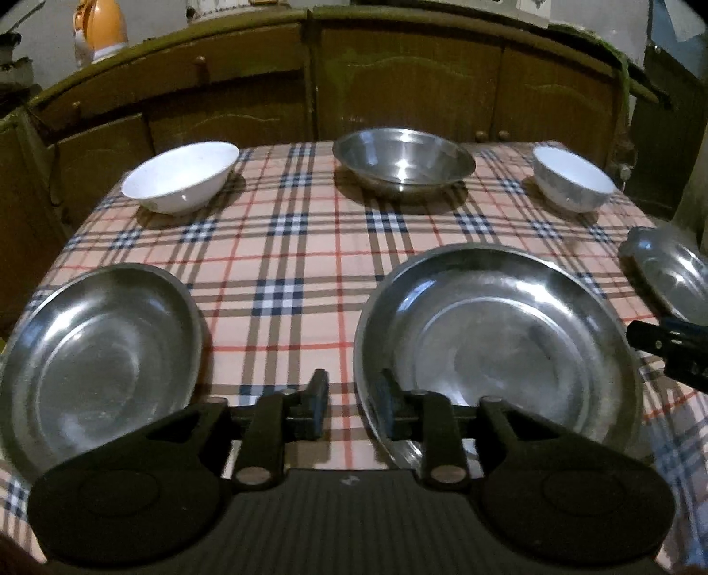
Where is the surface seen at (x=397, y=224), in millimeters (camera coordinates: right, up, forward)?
(45, 80, 332)

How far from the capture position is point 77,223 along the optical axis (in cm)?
70.8

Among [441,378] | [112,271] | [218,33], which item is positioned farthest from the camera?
[218,33]

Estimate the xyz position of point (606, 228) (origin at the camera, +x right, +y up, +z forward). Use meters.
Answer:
(0.363, 0.106, 0.361)

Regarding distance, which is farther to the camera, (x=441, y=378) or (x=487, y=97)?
(x=487, y=97)

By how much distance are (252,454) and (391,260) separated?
0.244 metres

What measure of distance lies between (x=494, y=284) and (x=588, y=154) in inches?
27.95

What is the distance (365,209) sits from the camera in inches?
13.79

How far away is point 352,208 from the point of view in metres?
0.352

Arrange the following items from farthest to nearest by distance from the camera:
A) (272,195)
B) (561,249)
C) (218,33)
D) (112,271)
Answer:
(218,33), (272,195), (561,249), (112,271)

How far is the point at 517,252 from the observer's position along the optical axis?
0.258 meters

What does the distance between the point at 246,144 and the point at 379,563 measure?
0.743m

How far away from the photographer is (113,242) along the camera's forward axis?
31.5 centimetres

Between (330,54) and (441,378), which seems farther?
(330,54)

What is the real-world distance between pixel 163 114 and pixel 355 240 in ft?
1.968

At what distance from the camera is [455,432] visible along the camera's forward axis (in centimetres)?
7.8

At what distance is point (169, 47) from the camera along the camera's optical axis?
0.434 meters

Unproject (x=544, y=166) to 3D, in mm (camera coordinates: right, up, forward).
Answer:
(241, 170, 341)

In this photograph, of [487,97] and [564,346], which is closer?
[564,346]

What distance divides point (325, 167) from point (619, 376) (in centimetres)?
41.1

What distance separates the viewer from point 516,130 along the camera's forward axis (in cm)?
60.6

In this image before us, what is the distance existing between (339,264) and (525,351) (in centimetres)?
17.0

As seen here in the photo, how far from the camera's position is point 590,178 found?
14.40 inches
